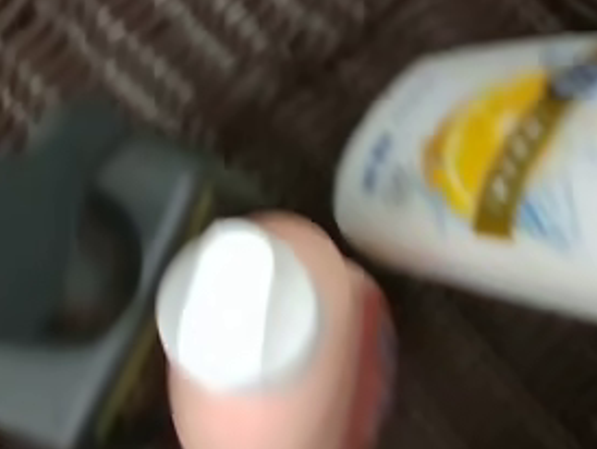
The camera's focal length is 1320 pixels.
depth at the spot at (530, 439) (centimetres) = 33
nearest pick (the spot at (90, 49), the spot at (552, 164)) = spot at (552, 164)
distance camera to the spot at (349, 210) (centimetres) = 30
Euclidean the spot at (447, 203)–the spot at (530, 439) (centimetres) = 9
farther target (the spot at (582, 125), the spot at (552, 369)) = spot at (552, 369)
